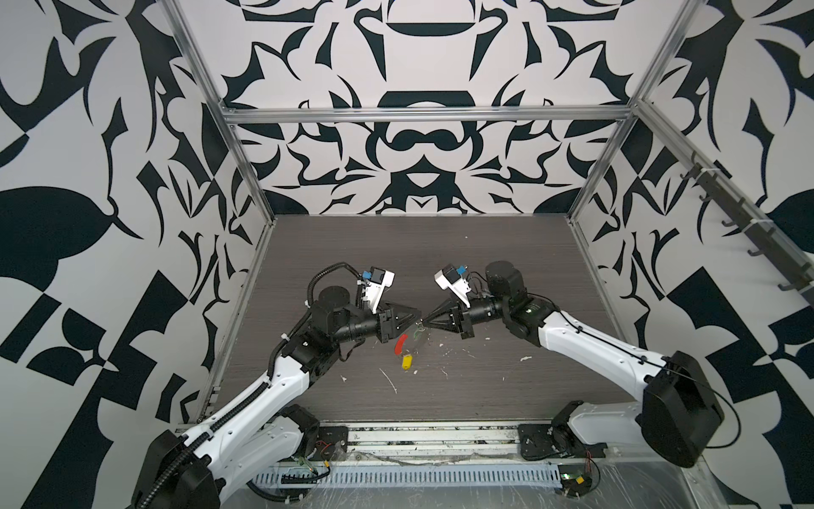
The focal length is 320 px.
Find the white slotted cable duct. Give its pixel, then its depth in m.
(335, 476), 0.712 m
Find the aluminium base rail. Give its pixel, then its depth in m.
(364, 438), 0.766 m
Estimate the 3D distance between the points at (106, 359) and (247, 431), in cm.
35.2
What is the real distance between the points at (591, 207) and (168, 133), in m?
1.320
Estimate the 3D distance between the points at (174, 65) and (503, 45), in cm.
81.7
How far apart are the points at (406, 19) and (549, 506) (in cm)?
114.8
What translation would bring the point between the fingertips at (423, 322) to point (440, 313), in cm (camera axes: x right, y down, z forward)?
3.6, -2.5, -2.1
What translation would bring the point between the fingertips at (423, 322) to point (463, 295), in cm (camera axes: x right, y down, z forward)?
8.4, -6.3, -2.3
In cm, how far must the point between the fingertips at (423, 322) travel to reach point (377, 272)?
15.6
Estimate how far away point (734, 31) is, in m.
0.665
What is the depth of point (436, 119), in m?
0.961
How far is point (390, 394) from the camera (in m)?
0.834
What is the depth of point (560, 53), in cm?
84.2
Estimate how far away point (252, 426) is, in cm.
47.3
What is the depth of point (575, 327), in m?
0.548
